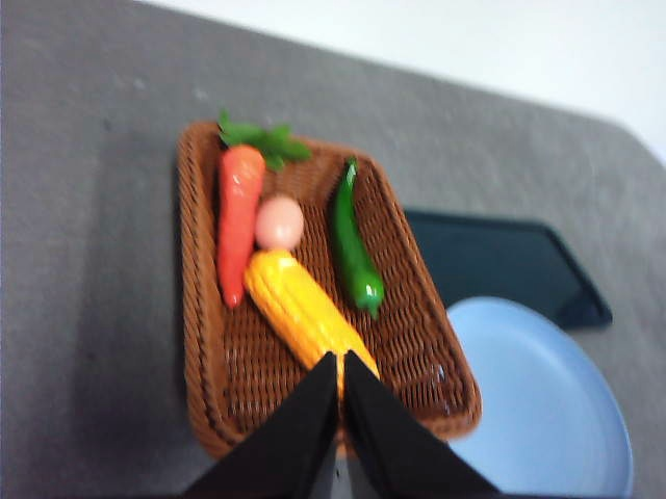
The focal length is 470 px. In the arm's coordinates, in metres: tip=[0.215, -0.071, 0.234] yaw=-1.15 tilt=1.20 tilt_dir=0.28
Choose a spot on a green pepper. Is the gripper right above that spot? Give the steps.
Green pepper: pixel (354, 255)
Going straight down, the gripper lands: below the picture
Gap right in the picture ~ 0.071 m
Gap up in the picture ~ 0.230 m
Picture right, in the arm's axes = (cos(yaw), sin(yaw)) = (cos(-1.15), sin(-1.15)) = (0.408, -0.913)
Picture up, in the arm's axes = (-sin(yaw), cos(yaw)) = (0.913, 0.408)
Move = gap right * picture right + gap up * picture up = 0.071 * (0.408, -0.913) + 0.230 * (0.913, 0.408) = (0.239, 0.029) m
New position = tip + move = (0.215, -0.071) + (0.239, 0.029) = (0.454, -0.042) m
Distance to move = sqrt(0.239**2 + 0.029**2) = 0.241 m
Lined up (within 0.02 m)? 0.241 >= 0.02, so no
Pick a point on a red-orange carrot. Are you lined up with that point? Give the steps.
Red-orange carrot: pixel (237, 220)
Going straight down, the gripper lands: below the picture
Gap right in the picture ~ -0.032 m
Gap up in the picture ~ 0.224 m
Picture right, in the arm's axes = (cos(yaw), sin(yaw)) = (cos(-1.15), sin(-1.15)) = (0.408, -0.913)
Picture up, in the arm's axes = (-sin(yaw), cos(yaw)) = (0.913, 0.408)
Move = gap right * picture right + gap up * picture up = -0.032 * (0.408, -0.913) + 0.224 * (0.913, 0.408) = (0.191, 0.121) m
New position = tip + move = (0.215, -0.071) + (0.191, 0.121) = (0.406, 0.050) m
Distance to move = sqrt(0.191**2 + 0.121**2) = 0.226 m
Lined up (within 0.02 m)? 0.226 >= 0.02, so no
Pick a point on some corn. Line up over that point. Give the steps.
Corn: pixel (300, 308)
Going straight down, the gripper lands: below the picture
Gap right in the picture ~ 0.024 m
Gap up in the picture ~ 0.147 m
Picture right, in the arm's axes = (cos(yaw), sin(yaw)) = (cos(-1.15), sin(-1.15)) = (0.408, -0.913)
Picture up, in the arm's axes = (-sin(yaw), cos(yaw)) = (0.913, 0.408)
Move = gap right * picture right + gap up * picture up = 0.024 * (0.408, -0.913) + 0.147 * (0.913, 0.408) = (0.144, 0.038) m
New position = tip + move = (0.215, -0.071) + (0.144, 0.038) = (0.359, -0.033) m
Distance to move = sqrt(0.144**2 + 0.038**2) = 0.149 m
Lined up before moving (within 0.02 m)? 0.149 >= 0.02, so no
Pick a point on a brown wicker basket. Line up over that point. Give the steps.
Brown wicker basket: pixel (416, 344)
Going straight down, the gripper lands: below the picture
Gap right in the picture ~ 0.126 m
Gap up in the picture ~ 0.154 m
Picture right, in the arm's axes = (cos(yaw), sin(yaw)) = (cos(-1.15), sin(-1.15)) = (0.408, -0.913)
Picture up, in the arm's axes = (-sin(yaw), cos(yaw)) = (0.913, 0.408)
Move = gap right * picture right + gap up * picture up = 0.126 * (0.408, -0.913) + 0.154 * (0.913, 0.408) = (0.192, -0.052) m
New position = tip + move = (0.215, -0.071) + (0.192, -0.052) = (0.407, -0.123) m
Distance to move = sqrt(0.192**2 + (-0.052)**2) = 0.199 m
Lined up before moving (within 0.02 m)? 0.199 >= 0.02, so no
